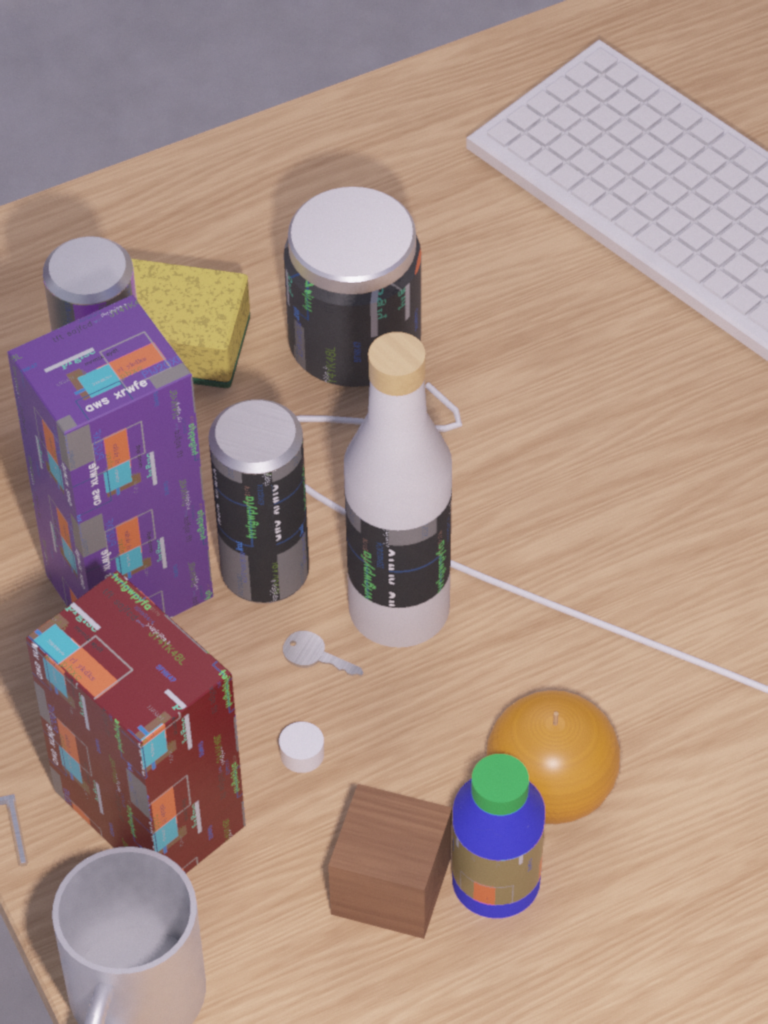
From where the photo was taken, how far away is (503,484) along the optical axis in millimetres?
1787

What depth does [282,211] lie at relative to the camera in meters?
1.925

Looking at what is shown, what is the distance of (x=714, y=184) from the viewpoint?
1912 millimetres

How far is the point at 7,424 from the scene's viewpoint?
5.968 feet

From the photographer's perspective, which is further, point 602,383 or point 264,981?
point 602,383

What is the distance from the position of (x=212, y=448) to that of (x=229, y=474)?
18mm

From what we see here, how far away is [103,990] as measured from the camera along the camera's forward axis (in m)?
1.498

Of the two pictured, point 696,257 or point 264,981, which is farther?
point 696,257

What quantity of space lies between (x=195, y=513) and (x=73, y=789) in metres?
0.171

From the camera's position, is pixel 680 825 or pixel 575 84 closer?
pixel 680 825

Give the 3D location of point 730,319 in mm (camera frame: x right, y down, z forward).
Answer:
(218, -121, 1847)

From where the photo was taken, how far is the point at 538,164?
1.925 meters

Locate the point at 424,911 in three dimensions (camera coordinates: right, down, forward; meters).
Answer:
(0.022, 0.215, 1.576)

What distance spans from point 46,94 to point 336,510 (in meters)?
1.499

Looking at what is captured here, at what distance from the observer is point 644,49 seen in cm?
201.2

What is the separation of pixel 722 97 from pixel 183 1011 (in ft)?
2.533

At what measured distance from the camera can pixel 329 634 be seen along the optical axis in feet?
5.649
